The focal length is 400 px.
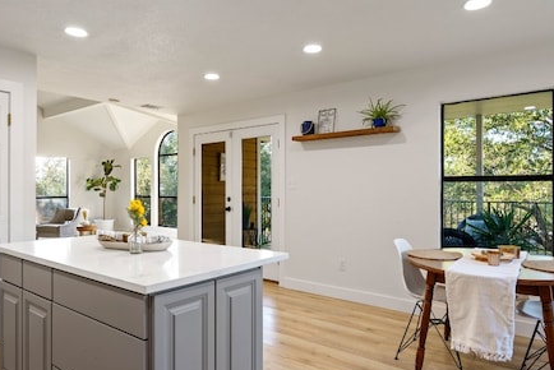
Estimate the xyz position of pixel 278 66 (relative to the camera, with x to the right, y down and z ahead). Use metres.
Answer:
(0.01, -1.11, 3.77)

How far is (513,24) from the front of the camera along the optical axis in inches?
110

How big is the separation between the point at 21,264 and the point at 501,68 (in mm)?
3742

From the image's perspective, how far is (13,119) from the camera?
3.15m

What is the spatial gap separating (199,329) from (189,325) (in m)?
0.06

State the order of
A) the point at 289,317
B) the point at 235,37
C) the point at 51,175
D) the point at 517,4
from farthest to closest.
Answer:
the point at 51,175, the point at 289,317, the point at 235,37, the point at 517,4

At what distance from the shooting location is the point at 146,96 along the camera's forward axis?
4.90m

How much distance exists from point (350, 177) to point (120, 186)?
7059mm

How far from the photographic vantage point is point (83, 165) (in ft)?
31.1

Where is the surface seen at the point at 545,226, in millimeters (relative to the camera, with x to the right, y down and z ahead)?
(2164, 334, 3275)

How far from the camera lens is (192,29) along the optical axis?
2.86 metres

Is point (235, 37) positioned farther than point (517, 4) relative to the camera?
Yes

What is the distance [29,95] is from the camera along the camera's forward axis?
3.28 meters

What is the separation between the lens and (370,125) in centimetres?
413

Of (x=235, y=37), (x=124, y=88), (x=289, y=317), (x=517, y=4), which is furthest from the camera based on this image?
(x=124, y=88)

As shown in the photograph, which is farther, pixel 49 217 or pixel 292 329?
pixel 49 217

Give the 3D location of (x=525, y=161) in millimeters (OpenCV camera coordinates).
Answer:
(2062, -197, 3369)

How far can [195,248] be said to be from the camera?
7.29 feet

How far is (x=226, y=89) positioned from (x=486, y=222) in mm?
3027

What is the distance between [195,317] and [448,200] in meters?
2.92

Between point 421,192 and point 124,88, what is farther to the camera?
point 124,88

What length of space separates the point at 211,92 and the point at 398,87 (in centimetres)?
215

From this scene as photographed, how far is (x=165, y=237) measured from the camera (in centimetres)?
225
